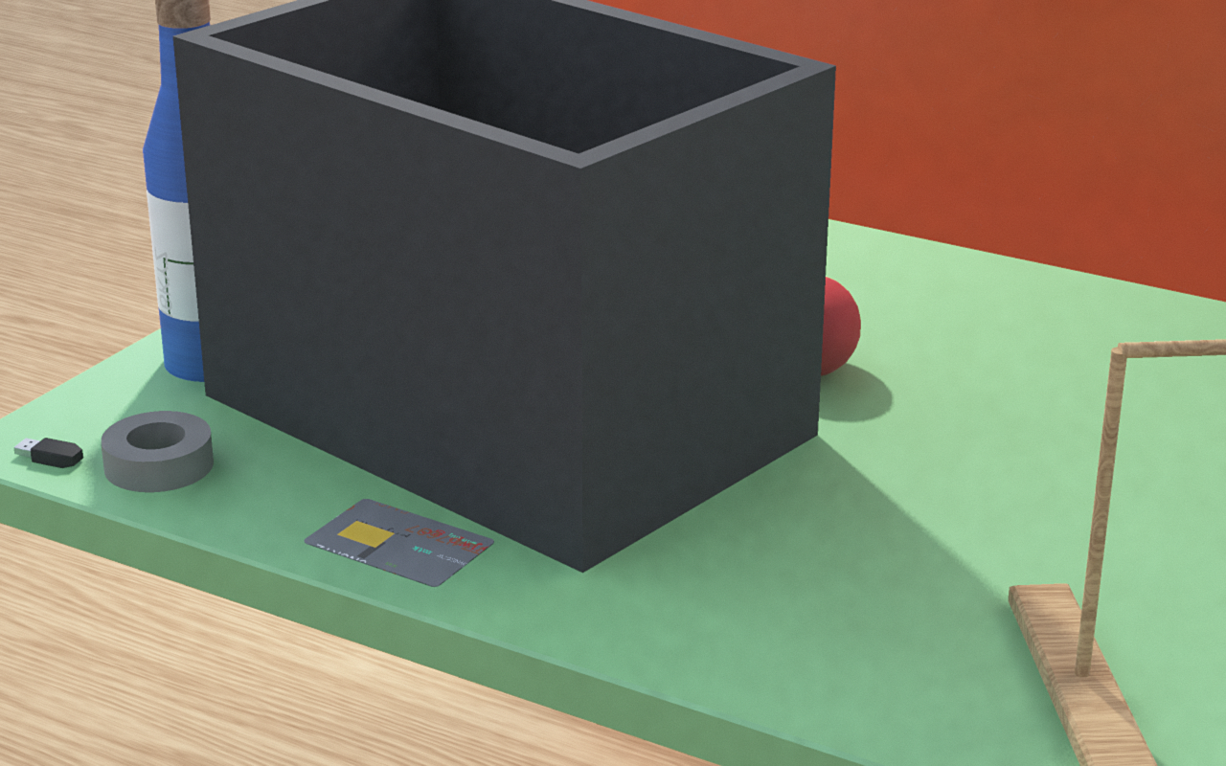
By my estimate, the card at (399, 542) is 114.7 centimetres from the camera.
The direct distance between the card at (399, 542) and the spot at pixel (593, 434) works out to 12.9 centimetres.
The straight-line distance between the plug at (50, 452) and the spot at pixel (597, 384) is 33.4 centimetres.
The spot at pixel (187, 68) and the spot at pixel (1096, 572) differ in depth, and the closer of them is the spot at pixel (1096, 572).
Taking depth into account, the spot at pixel (409, 343) and the spot at pixel (1113, 552) are 38.2 centimetres apart.
The plug at (50, 452) appears at a camera distance of 121.7 centimetres.
From the viewpoint of this photo, the spot at pixel (593, 434) is 109.3 centimetres away.
Looking through the camera, the spot at pixel (737, 45) is about 118.7 centimetres away.
